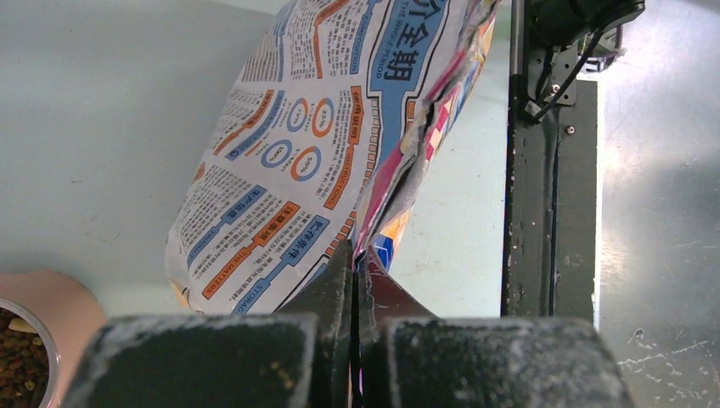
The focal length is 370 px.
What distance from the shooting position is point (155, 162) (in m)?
0.372

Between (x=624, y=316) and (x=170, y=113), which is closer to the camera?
(x=170, y=113)

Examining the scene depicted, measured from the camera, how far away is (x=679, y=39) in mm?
503

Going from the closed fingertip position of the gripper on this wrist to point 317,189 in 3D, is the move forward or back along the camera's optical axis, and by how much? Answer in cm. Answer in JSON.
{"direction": "forward", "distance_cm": 4.4}

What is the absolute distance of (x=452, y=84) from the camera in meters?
0.134

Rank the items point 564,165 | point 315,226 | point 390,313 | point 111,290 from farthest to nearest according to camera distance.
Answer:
1. point 564,165
2. point 111,290
3. point 315,226
4. point 390,313

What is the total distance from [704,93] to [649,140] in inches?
4.61

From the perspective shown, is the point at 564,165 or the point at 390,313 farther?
the point at 564,165

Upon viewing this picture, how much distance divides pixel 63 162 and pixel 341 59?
32.5 cm

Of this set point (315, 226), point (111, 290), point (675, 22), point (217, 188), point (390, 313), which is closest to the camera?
point (390, 313)

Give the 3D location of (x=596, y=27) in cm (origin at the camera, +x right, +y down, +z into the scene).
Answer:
(24.5, -18.5, 37.8)

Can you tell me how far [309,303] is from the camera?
8.5cm

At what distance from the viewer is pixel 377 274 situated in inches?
4.16

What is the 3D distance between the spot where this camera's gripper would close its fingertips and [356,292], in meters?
0.055

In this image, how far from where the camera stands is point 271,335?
0.033 m

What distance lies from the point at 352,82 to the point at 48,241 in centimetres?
35.3

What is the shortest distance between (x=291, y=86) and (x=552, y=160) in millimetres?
354

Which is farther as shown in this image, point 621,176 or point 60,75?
point 621,176

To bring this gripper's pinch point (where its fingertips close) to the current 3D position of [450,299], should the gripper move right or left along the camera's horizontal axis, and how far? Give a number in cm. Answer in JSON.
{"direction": "right", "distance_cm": 10.5}

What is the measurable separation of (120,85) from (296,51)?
0.238m

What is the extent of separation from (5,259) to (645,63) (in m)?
0.778

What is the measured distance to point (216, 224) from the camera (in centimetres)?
22.8

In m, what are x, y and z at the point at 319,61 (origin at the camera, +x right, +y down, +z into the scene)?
(-0.026, -0.088, 0.223)

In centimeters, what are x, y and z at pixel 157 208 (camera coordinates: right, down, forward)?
(-20.9, 0.4, 37.0)

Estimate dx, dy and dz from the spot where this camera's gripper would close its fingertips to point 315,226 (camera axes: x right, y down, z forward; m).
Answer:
(-0.021, -0.007, 0.033)

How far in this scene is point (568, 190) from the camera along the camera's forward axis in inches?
17.90

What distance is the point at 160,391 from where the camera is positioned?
1.18 inches
